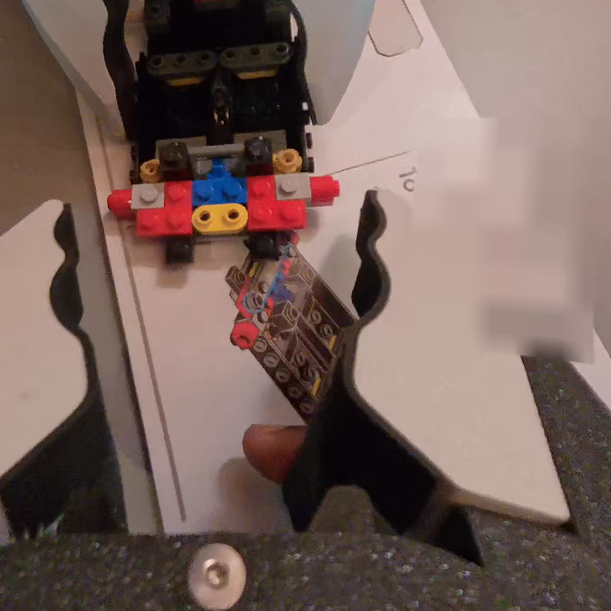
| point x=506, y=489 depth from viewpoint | 7.0 centimeters |
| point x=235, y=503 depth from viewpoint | 14.0 centimeters |
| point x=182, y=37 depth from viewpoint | 15.1 centimeters |
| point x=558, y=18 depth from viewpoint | 18.2 centimeters |
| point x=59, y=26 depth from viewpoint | 11.2 centimeters |
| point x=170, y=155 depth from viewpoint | 13.1 centimeters |
